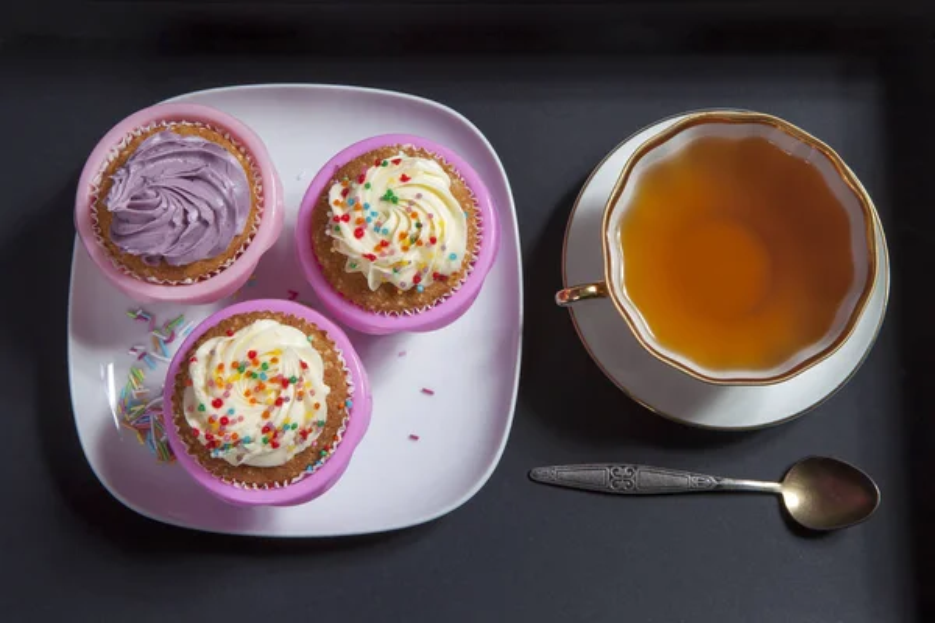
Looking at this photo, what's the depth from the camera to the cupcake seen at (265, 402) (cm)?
48.9 centimeters

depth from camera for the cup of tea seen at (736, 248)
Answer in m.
0.511 meters

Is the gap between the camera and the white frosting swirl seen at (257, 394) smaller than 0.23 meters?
nope

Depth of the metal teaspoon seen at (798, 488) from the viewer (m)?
0.534 meters

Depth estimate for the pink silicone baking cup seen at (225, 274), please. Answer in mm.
513 millimeters

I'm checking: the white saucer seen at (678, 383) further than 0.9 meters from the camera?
nope

